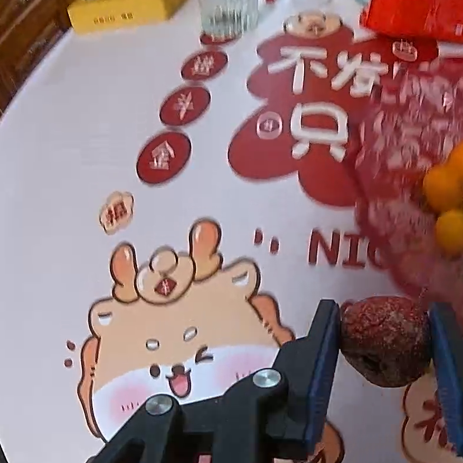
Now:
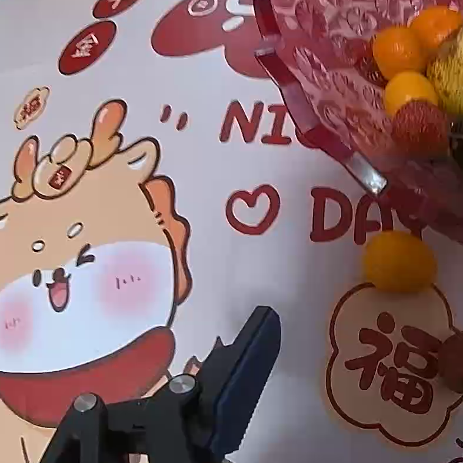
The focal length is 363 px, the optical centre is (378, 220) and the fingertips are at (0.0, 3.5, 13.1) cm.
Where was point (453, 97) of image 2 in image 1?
out of view
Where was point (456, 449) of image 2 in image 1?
out of view
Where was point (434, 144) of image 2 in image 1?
out of view
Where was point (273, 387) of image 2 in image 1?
[364, 445]
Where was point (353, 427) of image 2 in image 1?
out of view
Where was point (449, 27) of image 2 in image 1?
out of view
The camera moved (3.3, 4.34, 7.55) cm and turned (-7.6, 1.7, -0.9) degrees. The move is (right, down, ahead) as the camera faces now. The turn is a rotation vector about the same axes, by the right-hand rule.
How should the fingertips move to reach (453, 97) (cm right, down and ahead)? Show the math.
Same point in image 1: out of view, so can't triangulate
Estimated depth ≈ 19.7 cm
Right of the camera ≈ 4.3 cm
Down from the camera ≈ -7.1 cm
Offset = (right, down, depth) - fingertips = (4.3, -7.1, 19.7) - (0.0, 3.5, 13.1) = (4.3, -10.6, 6.6) cm
If I closed now, would that point be between the fingertips? no
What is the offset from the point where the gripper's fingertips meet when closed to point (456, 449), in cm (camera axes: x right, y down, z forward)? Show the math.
Same point in image 1: out of view, so can't triangulate
Estimated depth ≈ 16.5 cm
Right of the camera ≈ 4.2 cm
Down from the camera ≈ 12.4 cm
Offset = (right, down, depth) - fingertips = (4.2, 12.4, 16.5) - (0.0, 3.5, 13.1) = (4.2, 8.9, 3.4) cm
If I closed now, would that point be between the fingertips? no
